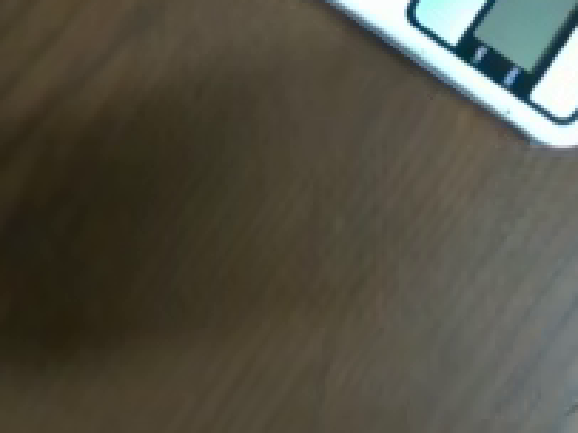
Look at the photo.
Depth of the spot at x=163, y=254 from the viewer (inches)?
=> 11.0
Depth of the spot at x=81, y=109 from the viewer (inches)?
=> 11.3
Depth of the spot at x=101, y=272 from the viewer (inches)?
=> 11.1
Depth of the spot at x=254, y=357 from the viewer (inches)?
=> 10.7
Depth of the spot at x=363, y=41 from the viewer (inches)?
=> 10.7
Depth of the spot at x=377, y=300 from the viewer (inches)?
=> 10.5
